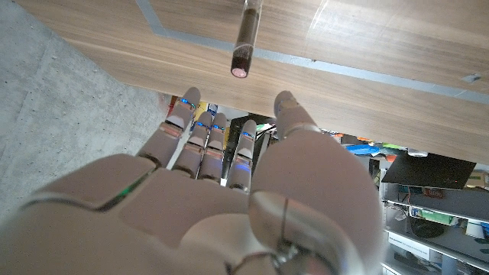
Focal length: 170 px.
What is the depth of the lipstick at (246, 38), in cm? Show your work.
Real span ≈ 1.7 cm
Opposite edges: (237, 36), (255, 40)
Span in pixels = √((255 - 237)² + (40 - 36)²) = 18 px
Depth = focal length × real span / span in pixels = 170 × 1.7 / 18 = 16.1 cm
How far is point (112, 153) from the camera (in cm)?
53.1
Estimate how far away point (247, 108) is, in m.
0.462
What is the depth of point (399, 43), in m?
0.188
